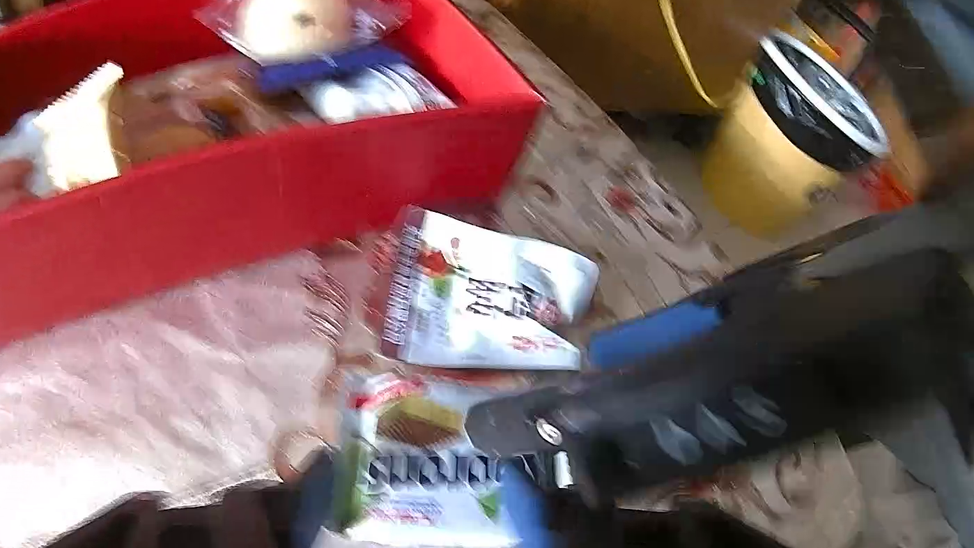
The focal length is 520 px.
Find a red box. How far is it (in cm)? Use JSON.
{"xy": [199, 229], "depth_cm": 18.1}
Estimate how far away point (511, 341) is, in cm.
20.8
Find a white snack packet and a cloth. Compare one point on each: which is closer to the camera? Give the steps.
White snack packet: pixel (478, 300), depth ≈ 21.2 cm
Cloth: pixel (94, 387), depth ≈ 17.8 cm
Comparison: 17.8 < 21.2
Answer: cloth
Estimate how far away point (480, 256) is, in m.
0.218
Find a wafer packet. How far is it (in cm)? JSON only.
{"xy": [424, 464], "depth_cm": 17.2}
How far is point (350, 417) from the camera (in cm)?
18.4
